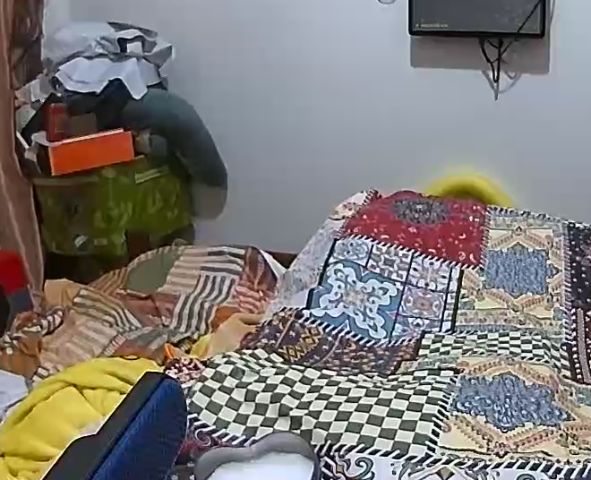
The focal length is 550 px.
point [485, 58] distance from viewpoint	1490 mm
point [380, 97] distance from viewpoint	1675 mm
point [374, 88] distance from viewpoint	1673 mm
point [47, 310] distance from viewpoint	1110 mm
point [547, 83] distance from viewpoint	1431 mm
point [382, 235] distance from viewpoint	917 mm
